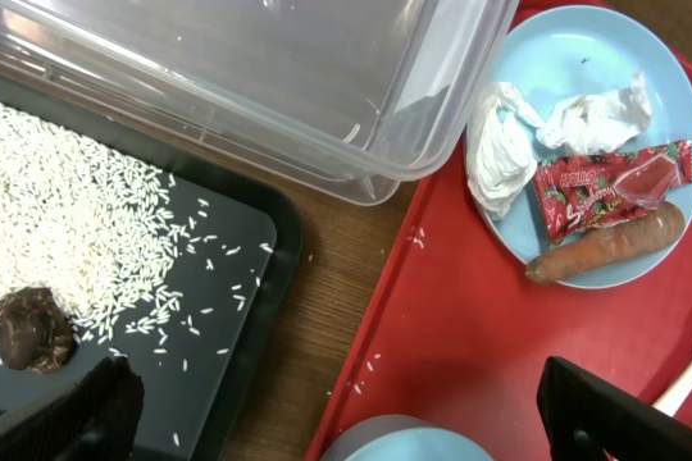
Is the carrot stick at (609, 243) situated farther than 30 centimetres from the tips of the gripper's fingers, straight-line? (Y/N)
N.
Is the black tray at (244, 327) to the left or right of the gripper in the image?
Left.
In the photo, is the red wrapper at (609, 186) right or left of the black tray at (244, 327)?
Right.
